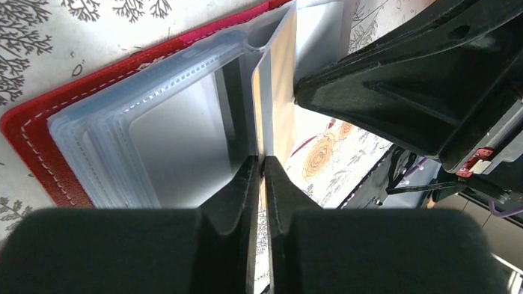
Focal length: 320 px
**Fingertips to the red cover at (22, 122), what's the distance? [cm] Answer in JSON.**
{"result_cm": 9.2}

